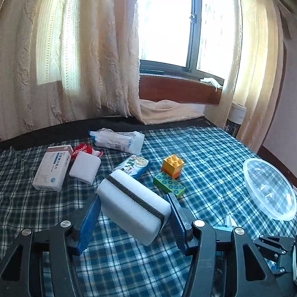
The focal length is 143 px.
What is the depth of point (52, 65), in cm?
31.5
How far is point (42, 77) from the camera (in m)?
0.321
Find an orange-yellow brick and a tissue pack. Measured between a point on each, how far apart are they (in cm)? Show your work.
Orange-yellow brick: pixel (172, 166), depth ≈ 26.9 cm
Tissue pack: pixel (119, 140), depth ≈ 33.7 cm
Offset in the image plane ≈ 12.4 cm
Depth offset = 33.7 − 26.9 = 6.8 cm
Total distance = √(offset in the image plane² + depth offset²) = √(12.4² + 6.8²) = 14.1 cm
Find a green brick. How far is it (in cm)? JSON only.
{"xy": [169, 187], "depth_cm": 25.7}
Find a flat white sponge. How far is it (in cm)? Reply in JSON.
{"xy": [86, 166], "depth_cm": 25.3}
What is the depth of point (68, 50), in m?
0.266
